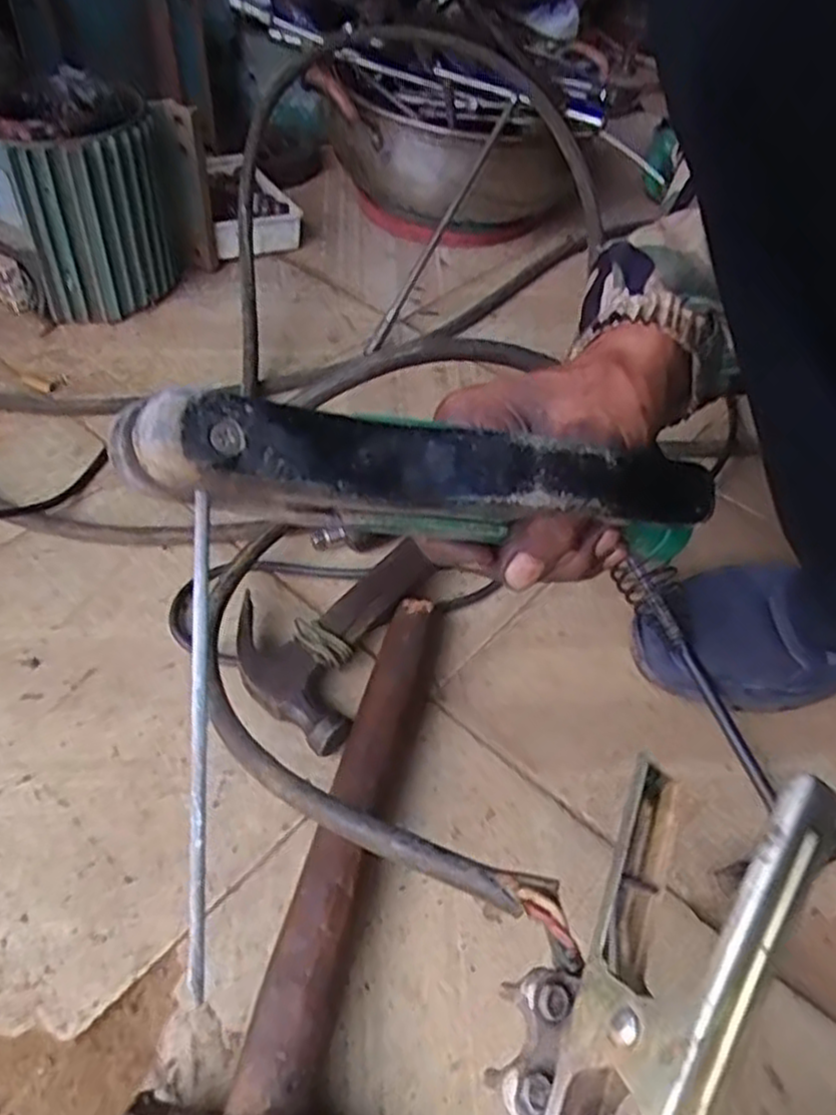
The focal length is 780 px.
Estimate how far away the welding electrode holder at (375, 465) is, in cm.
25.1
